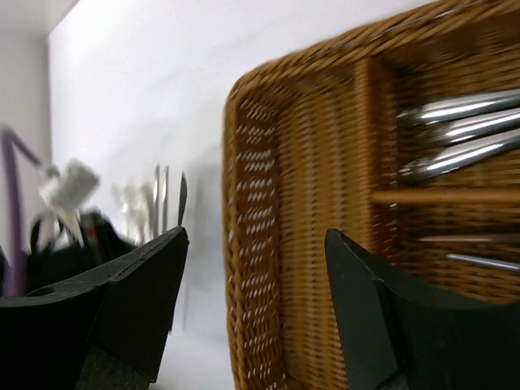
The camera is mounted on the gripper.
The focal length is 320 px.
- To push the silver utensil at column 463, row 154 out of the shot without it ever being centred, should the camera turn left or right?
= left
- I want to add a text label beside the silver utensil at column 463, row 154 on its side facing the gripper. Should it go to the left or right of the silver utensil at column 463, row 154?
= left
